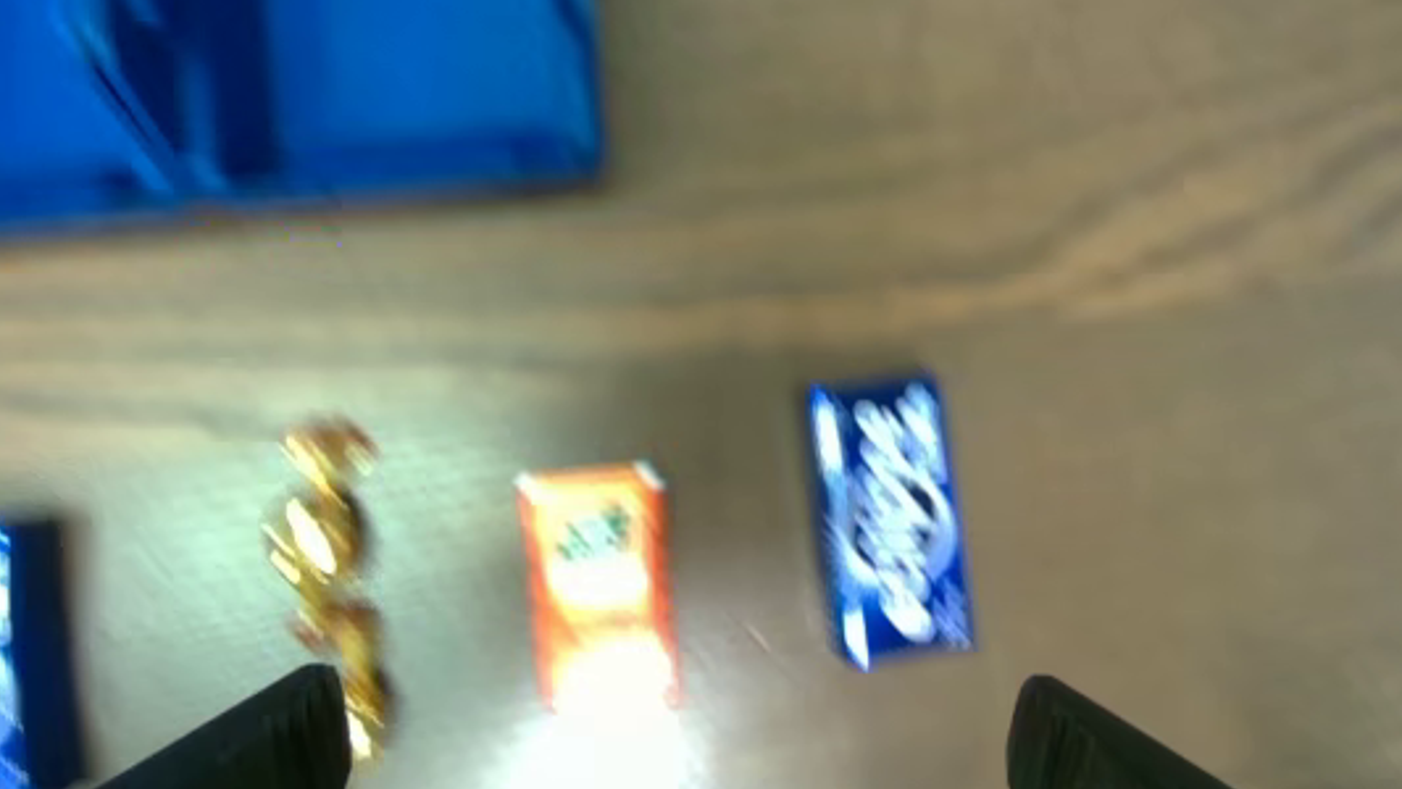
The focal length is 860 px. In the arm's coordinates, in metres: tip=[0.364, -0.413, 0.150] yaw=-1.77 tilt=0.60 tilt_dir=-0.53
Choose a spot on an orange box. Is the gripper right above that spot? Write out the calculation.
Orange box: at (593, 516)
Spot straight below the gripper: (584, 588)
Gap right in the picture ≈ 0.002 m
Gap up in the picture ≈ 0.020 m
Picture right, in the arm's axes = (cos(yaw), sin(yaw)) = (cos(-1.77), sin(-1.77)) = (-0.198, -0.980)
Picture up, in the arm's axes = (-sin(yaw), cos(yaw)) = (0.980, -0.198)
Move = gap right * picture right + gap up * picture up = 0.002 * (-0.198, -0.980) + 0.020 * (0.980, -0.198) = (0.019, -0.006) m
Goal = tip + move = (0.364, -0.413) + (0.019, -0.006) = (0.383, -0.419) m
Distance to move = sqrt(0.019^2 + (-0.006)^2) = 0.01992 m
Lined up (within 0.02 m)? 0.01992 < 0.02, so yes
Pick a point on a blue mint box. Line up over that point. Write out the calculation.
Blue mint box: at (893, 529)
Spot straight below the gripper: (584, 588)
Gap right in the picture ≈ 0.083 m
Gap up in the picture ≈ 0.018 m
Picture right, in the arm's axes = (cos(yaw), sin(yaw)) = (cos(-1.77), sin(-1.77)) = (-0.198, -0.980)
Picture up, in the arm's axes = (-sin(yaw), cos(yaw)) = (0.980, -0.198)
Move = gap right * picture right + gap up * picture up = 0.083 * (-0.198, -0.980) + 0.018 * (0.980, -0.198) = (0.001, -0.085) m
Goal = tip + move = (0.364, -0.413) + (0.001, -0.085) = (0.365, -0.498) m
Distance to move = sqrt(0.001^2 + (-0.085)^2) = 0.085 m
Lined up before moving (within 0.02 m)? 0.085 >= 0.02, so no
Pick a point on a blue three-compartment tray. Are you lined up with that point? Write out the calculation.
Blue three-compartment tray: at (277, 38)
Spot straight below the gripper: (584, 588)
Gap right in the picture ≈ -0.092 m
Gap up in the picture ≈ 0.154 m
Picture right, in the arm's axes = (cos(yaw), sin(yaw)) = (cos(-1.77), sin(-1.77)) = (-0.198, -0.980)
Picture up, in the arm's axes = (-sin(yaw), cos(yaw)) = (0.980, -0.198)
Move = gap right * picture right + gap up * picture up = -0.092 * (-0.198, -0.980) + 0.154 * (0.980, -0.198) = (0.169, 0.060) m
Goal = tip + move = (0.364, -0.413) + (0.169, 0.060) = (0.533, -0.353) m
Distance to move = sqrt(0.169^2 + 0.060^2) = 0.179 m
Lined up (within 0.02 m)? 0.179 >= 0.02, so no
